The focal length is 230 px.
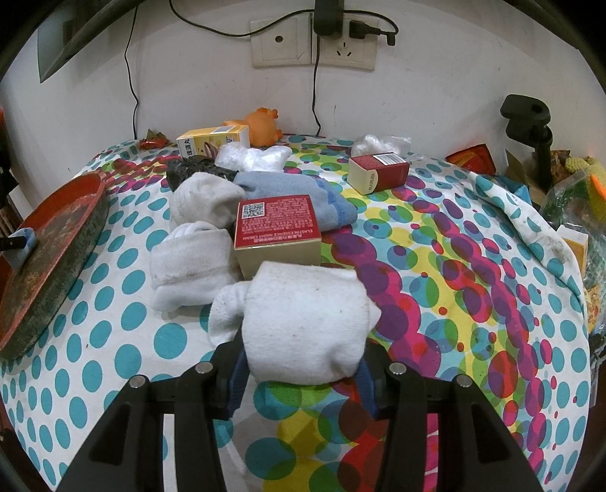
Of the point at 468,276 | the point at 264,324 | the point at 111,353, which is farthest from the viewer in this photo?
the point at 468,276

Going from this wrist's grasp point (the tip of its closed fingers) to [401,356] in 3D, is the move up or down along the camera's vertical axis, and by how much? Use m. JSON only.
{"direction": "down", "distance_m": 0.018}

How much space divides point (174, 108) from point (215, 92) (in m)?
0.094

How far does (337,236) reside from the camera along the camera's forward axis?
17.8 centimetres

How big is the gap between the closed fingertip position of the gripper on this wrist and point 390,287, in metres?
0.065

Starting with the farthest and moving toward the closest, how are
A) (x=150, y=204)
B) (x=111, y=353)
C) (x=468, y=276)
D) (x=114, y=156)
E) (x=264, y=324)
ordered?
1. (x=114, y=156)
2. (x=150, y=204)
3. (x=468, y=276)
4. (x=111, y=353)
5. (x=264, y=324)

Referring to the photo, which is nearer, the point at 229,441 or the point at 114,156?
the point at 229,441

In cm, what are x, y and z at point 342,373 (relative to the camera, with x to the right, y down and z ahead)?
(1.9, 4.9, 9.2)

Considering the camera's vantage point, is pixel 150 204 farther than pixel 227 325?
Yes

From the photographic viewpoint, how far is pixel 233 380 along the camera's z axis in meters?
0.070

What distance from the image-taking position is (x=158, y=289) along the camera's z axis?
4.54 inches

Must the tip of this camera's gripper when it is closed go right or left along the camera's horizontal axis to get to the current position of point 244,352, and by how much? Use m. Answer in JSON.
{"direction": "left", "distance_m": 0.023}

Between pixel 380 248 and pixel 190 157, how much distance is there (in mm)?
205

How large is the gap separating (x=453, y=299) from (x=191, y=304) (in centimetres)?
17.0

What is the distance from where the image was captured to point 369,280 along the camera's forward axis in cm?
15.1

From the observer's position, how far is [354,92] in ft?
0.832

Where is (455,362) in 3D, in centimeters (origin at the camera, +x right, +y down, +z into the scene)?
(9.5, 6.2, 10.8)

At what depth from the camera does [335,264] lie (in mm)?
160

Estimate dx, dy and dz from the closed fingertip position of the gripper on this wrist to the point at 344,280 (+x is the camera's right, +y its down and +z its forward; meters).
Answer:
(0.019, -0.028, -0.028)

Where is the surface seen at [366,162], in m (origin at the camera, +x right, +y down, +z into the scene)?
(0.065, -0.096, 0.204)

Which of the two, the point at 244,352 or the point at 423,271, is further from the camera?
the point at 423,271

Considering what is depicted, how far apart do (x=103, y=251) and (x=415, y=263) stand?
289 mm

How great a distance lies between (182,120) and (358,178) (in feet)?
1.115

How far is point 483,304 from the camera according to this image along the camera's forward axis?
13.2 cm

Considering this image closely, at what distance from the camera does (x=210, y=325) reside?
0.116m

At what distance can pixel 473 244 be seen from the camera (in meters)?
0.171

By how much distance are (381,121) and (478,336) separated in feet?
0.981
